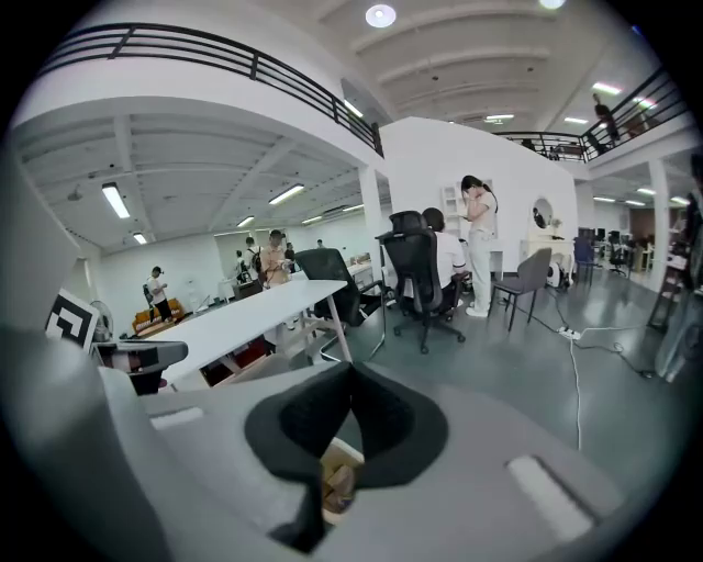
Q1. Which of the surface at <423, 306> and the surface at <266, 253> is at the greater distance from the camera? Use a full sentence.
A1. Checking the surface at <423, 306> against the surface at <266, 253>, the farther from the camera turns out to be the surface at <266, 253>.

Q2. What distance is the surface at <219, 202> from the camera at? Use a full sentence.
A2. Looking through the camera, the surface at <219, 202> is about 3.14 m away.

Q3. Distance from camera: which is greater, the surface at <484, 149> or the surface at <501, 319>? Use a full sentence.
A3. Given the surface at <484, 149> and the surface at <501, 319>, the farther one from the lens is the surface at <484, 149>.

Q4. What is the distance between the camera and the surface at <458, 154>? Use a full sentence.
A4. From the look of it, the surface at <458, 154> is 2.50 m from the camera.

